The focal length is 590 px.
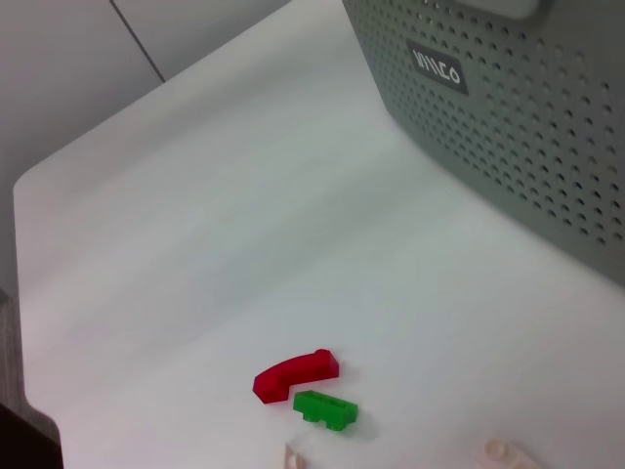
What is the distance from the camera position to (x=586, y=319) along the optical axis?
30.2cm

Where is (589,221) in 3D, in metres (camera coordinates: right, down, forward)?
(0.128, -0.008, 0.283)

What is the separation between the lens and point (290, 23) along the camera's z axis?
71.7 centimetres

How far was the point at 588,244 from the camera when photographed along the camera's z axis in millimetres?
299

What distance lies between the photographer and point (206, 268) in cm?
45.9

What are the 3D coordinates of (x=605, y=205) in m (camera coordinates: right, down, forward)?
(0.127, -0.014, 0.265)

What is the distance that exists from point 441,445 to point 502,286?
0.098 metres

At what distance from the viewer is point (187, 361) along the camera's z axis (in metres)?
0.398

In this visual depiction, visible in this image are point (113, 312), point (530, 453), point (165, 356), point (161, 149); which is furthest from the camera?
point (161, 149)

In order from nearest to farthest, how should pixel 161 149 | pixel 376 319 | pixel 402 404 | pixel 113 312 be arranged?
pixel 402 404
pixel 376 319
pixel 113 312
pixel 161 149

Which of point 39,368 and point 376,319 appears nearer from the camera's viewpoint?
point 376,319

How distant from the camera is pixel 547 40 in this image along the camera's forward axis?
22.9 cm

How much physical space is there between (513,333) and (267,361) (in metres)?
0.148

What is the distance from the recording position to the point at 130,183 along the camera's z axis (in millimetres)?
607

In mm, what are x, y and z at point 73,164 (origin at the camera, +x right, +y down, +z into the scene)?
(-285, -85, 695)

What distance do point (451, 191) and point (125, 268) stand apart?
28.0cm

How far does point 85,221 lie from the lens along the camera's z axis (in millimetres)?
592

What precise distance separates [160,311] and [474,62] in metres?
0.287

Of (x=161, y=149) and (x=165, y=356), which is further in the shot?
(x=161, y=149)

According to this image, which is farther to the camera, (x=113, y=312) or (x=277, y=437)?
(x=113, y=312)

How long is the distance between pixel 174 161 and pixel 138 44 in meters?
0.270

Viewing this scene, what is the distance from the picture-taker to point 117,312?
0.467 m

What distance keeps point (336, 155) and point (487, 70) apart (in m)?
0.222
